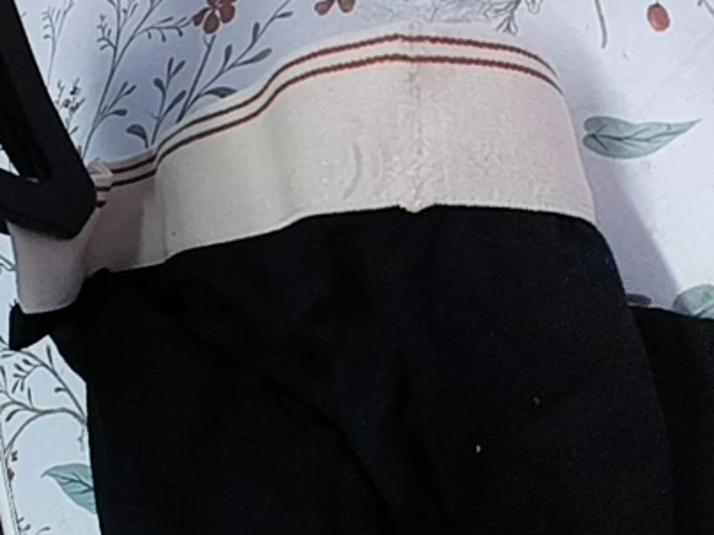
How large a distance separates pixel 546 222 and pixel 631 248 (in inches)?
1.38

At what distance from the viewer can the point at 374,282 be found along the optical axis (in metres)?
0.105

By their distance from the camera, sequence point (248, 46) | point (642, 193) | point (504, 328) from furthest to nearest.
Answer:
1. point (248, 46)
2. point (642, 193)
3. point (504, 328)

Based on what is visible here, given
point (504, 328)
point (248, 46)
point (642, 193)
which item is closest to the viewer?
point (504, 328)

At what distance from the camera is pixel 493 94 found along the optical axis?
101mm

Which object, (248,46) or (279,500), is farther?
(248,46)

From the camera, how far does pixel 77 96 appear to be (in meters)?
0.206

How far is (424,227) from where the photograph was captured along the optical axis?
99 millimetres

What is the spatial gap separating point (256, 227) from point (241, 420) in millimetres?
43

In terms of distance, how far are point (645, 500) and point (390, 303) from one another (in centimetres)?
5.6

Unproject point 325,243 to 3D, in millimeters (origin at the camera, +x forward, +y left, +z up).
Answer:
(108, 6, 4)

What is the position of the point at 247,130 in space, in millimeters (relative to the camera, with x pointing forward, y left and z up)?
(125, 23, 29)

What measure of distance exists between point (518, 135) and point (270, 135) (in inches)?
1.91

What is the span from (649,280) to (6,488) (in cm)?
20.3

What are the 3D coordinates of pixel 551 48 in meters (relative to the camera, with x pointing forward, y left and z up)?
(0.136, -0.048, 0.053)

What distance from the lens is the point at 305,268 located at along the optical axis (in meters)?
0.113

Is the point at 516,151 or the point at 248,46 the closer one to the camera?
the point at 516,151

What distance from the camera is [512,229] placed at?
0.096 m

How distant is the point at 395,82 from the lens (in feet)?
0.330

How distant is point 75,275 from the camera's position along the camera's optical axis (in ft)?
0.477

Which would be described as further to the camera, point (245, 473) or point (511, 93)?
point (245, 473)

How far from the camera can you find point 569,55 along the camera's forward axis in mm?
134

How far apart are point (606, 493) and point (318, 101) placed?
0.275 feet
